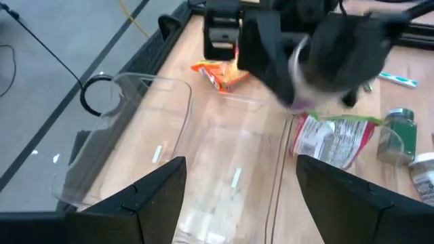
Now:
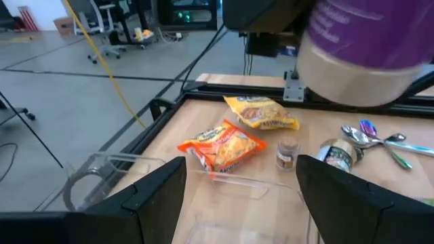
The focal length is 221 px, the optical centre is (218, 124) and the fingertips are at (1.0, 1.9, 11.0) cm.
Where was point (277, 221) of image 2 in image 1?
[265, 125]
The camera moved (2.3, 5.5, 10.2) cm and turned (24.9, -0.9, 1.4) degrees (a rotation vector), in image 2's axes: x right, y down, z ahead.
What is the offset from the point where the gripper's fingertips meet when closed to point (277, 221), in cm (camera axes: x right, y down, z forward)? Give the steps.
In image 1: (265, 125)
Lens distortion: small
With the camera's turn undone = (265, 125) rotated by (-24.9, 0.9, -1.4) degrees = (275, 227)
Shift in y = 227 - 221 = 6 px, too small to triangulate
Depth ≈ 33.3 cm
Right of the camera ≈ 8.9 cm
Down from the camera ≈ 14.8 cm
From the fingertips = (right, down, depth) - fingertips = (8.9, 14.8, 33.3) - (1.0, 1.9, 11.0) = (7.9, 12.9, 22.3) cm
Would closing now pinch that exact spot? no
